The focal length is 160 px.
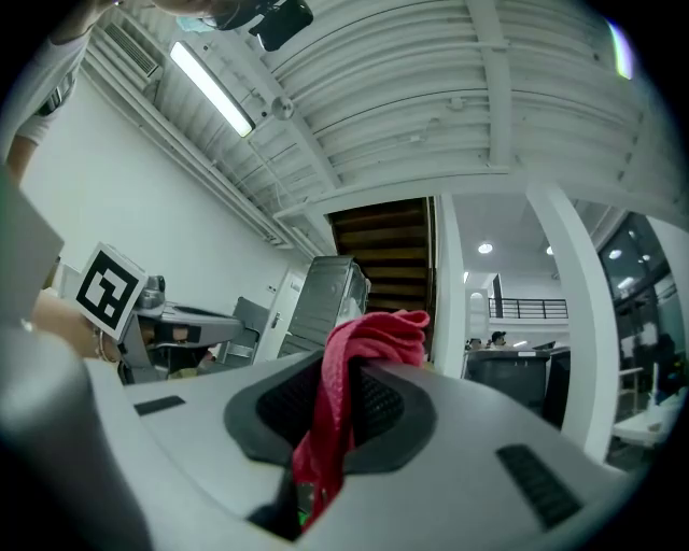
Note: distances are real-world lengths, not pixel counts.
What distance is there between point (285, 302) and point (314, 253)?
1.156m

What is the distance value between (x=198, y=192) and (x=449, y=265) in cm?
307.9

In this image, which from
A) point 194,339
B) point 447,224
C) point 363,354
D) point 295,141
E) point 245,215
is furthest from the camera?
point 245,215

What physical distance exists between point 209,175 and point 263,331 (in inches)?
99.10

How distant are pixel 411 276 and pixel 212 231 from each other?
9.417ft

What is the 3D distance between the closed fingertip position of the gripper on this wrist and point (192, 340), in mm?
143

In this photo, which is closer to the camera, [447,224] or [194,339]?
[194,339]

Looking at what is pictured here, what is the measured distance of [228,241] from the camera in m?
2.228

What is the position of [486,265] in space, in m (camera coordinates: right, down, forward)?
(2.424, -0.134, 2.065)

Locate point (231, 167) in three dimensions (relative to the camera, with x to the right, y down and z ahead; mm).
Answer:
(-1484, -1529, 1857)

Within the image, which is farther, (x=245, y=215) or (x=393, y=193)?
(x=245, y=215)

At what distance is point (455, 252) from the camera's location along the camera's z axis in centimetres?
101.9

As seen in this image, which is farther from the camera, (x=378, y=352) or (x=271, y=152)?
(x=271, y=152)

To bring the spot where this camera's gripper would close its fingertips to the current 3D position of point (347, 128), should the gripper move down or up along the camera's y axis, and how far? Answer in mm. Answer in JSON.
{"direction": "up", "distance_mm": 1418}

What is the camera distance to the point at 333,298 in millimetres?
1384

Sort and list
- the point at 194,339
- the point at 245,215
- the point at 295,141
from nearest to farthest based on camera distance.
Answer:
the point at 194,339, the point at 295,141, the point at 245,215

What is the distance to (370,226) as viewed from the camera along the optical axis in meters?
2.061

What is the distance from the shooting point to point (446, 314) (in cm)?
103.2

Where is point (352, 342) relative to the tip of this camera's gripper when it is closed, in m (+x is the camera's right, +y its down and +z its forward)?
(0.018, -0.008, -0.007)

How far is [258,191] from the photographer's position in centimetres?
220.7

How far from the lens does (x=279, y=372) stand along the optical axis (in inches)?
2.77

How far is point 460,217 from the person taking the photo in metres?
1.743

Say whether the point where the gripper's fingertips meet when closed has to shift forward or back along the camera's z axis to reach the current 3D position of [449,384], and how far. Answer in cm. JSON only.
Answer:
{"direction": "back", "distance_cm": 5.3}

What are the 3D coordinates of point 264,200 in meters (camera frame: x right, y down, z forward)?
(-1.150, -1.181, 2.383)

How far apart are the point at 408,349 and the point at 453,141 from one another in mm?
1834

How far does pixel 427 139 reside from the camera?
1.094 meters

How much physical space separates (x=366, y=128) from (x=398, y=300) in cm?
224.1
